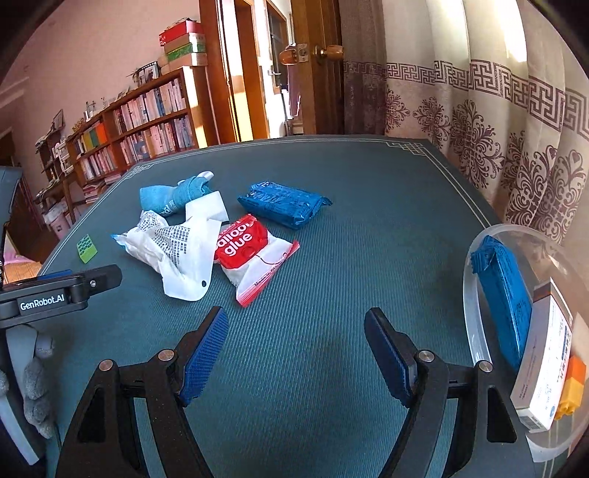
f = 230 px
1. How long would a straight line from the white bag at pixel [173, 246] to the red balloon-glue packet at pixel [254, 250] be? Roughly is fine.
3 in
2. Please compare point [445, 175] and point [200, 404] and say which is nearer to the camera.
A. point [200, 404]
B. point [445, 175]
A
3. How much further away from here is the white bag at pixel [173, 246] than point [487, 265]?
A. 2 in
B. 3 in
B
